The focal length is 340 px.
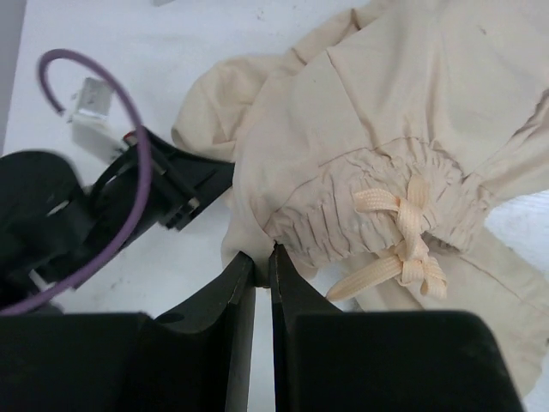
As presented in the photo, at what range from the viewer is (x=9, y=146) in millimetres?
541

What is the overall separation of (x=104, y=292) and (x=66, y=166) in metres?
0.303

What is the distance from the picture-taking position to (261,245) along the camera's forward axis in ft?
0.460

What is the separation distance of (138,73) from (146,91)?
3.0 cm

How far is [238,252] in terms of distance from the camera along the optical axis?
0.439 feet

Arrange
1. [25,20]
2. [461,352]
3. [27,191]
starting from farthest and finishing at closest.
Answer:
1. [25,20]
2. [27,191]
3. [461,352]

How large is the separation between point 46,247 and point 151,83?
0.959 ft

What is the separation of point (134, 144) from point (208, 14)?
0.749 ft

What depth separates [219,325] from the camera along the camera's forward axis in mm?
76

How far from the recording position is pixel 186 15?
430 millimetres

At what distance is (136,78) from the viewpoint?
0.454m

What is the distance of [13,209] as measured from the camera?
7.85 inches

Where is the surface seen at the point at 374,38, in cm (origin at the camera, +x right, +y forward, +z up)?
(6.4, 22.0, 11.1)

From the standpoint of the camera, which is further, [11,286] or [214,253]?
[214,253]

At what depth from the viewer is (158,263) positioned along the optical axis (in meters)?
0.437

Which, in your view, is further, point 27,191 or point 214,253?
point 214,253

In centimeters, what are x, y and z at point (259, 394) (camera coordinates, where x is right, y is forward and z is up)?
(-1.9, 38.7, -21.3)

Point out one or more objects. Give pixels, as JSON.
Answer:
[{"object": "gathered waistband", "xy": [377, 184]}]
